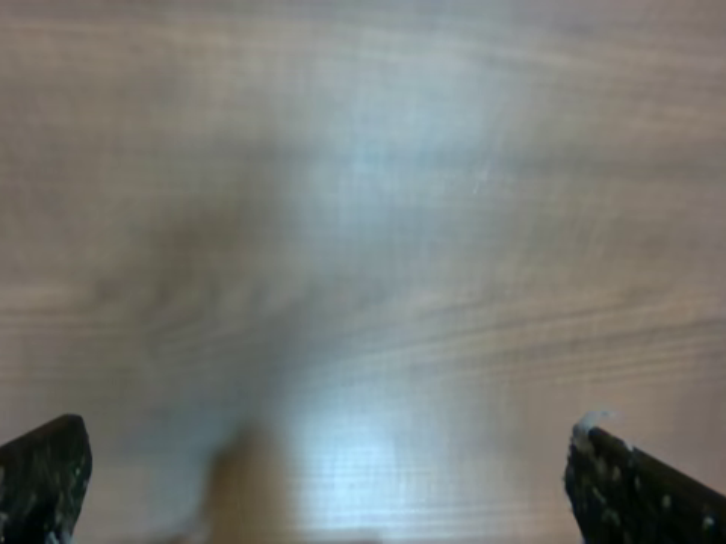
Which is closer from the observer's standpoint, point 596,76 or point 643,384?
point 596,76

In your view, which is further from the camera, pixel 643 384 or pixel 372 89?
pixel 643 384

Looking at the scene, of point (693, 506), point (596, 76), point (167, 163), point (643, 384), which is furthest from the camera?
point (643, 384)

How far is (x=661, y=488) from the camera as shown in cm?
7.2

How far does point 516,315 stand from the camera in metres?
0.343

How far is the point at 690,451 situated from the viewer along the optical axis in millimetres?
380

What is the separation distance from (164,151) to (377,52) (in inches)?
5.69

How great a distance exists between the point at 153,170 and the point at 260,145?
0.067 meters

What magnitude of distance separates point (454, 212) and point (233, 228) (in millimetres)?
143

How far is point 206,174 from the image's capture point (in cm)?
29.9

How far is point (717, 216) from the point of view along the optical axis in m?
0.353

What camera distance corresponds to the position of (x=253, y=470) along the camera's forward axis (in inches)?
13.13

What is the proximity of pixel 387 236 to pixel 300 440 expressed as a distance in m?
0.152

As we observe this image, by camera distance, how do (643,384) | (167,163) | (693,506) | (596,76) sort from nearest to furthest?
1. (693,506)
2. (167,163)
3. (596,76)
4. (643,384)

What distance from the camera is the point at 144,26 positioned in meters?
0.281

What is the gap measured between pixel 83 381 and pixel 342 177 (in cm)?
21.3

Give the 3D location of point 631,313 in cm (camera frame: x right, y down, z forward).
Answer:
(18.9, 2.9, 35.5)

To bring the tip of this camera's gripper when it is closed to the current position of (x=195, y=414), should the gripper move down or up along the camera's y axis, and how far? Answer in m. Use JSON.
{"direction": "down", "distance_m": 0.062}

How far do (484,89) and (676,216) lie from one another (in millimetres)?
163

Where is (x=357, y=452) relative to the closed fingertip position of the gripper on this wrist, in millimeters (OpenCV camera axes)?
(2, 92, 248)

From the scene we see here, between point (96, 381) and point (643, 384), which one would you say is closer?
point (96, 381)

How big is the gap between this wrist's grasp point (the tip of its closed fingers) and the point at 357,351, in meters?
0.237

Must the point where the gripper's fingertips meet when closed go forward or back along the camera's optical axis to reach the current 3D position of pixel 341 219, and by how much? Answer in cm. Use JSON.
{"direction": "forward", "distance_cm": 22.1}

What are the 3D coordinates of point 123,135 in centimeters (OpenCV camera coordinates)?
(-14.5, -8.3, 28.8)

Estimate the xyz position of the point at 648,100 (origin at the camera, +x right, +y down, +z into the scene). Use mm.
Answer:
(188, -113, 333)

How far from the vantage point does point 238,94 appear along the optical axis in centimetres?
29.5

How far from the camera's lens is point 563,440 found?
0.363m
